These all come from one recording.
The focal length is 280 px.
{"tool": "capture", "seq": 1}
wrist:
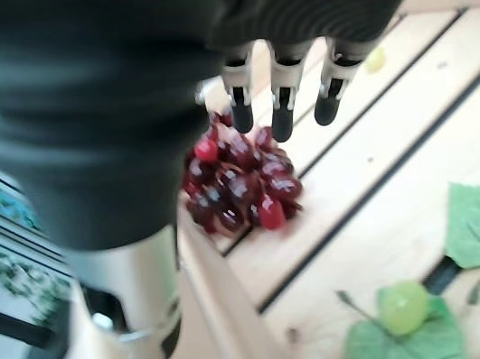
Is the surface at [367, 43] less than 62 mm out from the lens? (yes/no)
no
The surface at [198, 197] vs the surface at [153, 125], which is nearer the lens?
the surface at [153, 125]
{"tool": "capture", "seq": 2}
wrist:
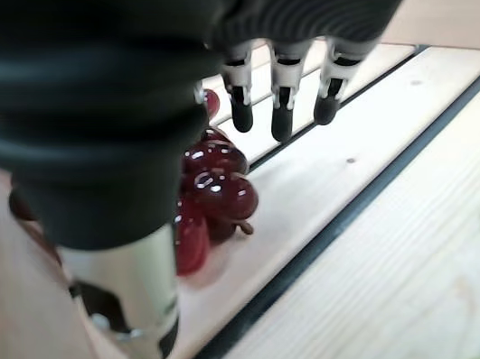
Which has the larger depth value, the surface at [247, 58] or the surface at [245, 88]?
the surface at [245, 88]
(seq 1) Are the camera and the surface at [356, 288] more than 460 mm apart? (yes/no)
no
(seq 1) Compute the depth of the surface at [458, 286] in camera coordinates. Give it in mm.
168 mm
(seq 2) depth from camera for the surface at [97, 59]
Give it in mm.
43 mm
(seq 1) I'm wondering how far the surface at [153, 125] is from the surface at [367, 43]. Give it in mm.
77 mm
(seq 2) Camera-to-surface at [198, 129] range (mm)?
60 mm
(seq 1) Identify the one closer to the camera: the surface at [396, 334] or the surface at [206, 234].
the surface at [396, 334]
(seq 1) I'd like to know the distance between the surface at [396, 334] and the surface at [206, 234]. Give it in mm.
179 mm
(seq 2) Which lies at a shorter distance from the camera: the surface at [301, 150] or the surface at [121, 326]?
the surface at [121, 326]
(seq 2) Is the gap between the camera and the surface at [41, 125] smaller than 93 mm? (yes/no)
yes
